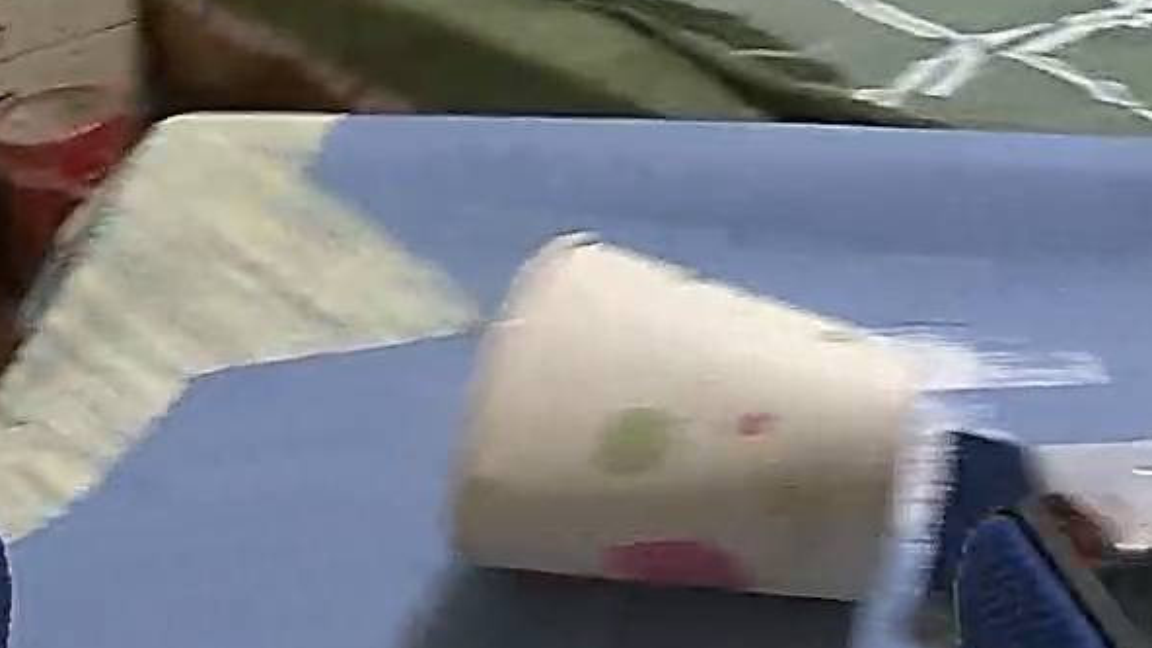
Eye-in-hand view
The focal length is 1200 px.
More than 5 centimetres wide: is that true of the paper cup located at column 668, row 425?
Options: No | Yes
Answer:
Yes
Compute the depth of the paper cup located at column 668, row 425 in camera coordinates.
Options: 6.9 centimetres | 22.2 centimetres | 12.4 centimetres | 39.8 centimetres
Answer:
22.2 centimetres
